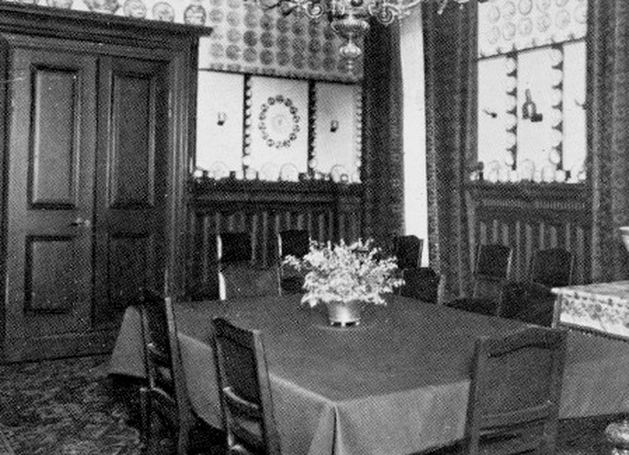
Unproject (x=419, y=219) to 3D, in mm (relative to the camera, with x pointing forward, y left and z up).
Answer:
(8842, -1101, 88)

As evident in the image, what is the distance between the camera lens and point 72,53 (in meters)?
7.99

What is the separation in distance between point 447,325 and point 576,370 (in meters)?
0.89

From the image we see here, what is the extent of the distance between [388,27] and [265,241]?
2.57m

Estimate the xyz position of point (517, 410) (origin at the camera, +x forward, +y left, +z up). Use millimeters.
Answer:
(2923, -703, -634)

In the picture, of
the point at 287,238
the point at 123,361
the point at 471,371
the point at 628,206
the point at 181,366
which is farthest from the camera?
the point at 287,238

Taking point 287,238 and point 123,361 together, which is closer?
point 123,361

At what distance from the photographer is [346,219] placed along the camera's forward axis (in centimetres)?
938

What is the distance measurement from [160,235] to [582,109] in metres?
4.20

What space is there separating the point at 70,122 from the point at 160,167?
36.9 inches

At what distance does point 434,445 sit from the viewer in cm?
295

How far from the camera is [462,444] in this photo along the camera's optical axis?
2.91 meters

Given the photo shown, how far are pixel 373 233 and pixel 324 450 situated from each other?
20.7 feet

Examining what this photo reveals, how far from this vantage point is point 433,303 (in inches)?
204

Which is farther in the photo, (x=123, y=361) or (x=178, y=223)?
(x=178, y=223)

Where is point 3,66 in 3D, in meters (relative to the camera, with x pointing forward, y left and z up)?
(7.74, 2.71, 1.42)

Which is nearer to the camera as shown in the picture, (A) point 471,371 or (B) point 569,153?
(A) point 471,371

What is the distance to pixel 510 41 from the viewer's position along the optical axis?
744cm

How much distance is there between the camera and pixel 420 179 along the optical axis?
29.2 feet

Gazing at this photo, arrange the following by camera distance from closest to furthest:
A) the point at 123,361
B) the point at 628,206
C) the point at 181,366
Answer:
1. the point at 181,366
2. the point at 123,361
3. the point at 628,206

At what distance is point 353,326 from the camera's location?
4081 mm

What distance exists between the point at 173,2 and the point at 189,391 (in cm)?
558

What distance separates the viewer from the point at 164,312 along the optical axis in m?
3.85
